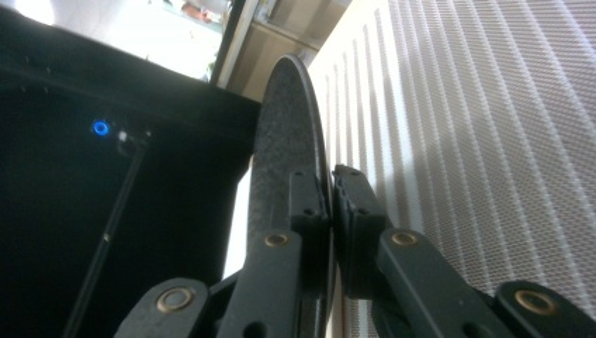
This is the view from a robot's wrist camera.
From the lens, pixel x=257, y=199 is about 0.240 metres away.
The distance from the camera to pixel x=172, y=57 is 1.981 metres.
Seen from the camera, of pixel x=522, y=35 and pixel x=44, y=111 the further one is pixel x=44, y=111.
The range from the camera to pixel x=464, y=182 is 0.187 metres.
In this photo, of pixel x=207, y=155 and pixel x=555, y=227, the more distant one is pixel x=207, y=155.
